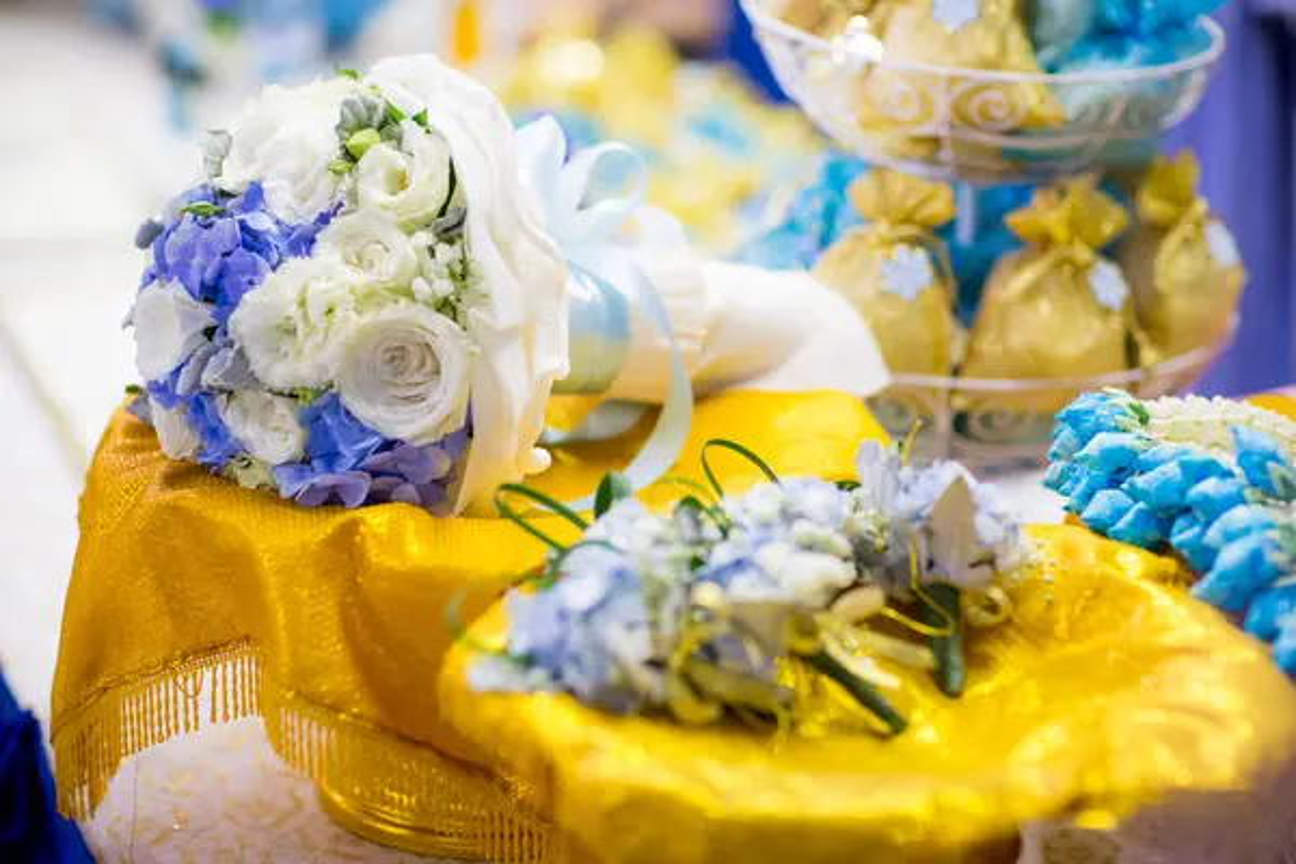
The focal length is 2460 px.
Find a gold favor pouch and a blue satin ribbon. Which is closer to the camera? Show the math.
Gold favor pouch: at (1055, 299), depth ≈ 135.1 cm
Blue satin ribbon: at (601, 294), depth ≈ 118.5 cm
Depths: 118.5 < 135.1
Closer: blue satin ribbon
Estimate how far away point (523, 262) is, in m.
1.07
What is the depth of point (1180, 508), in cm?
101.6
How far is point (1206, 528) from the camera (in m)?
0.99
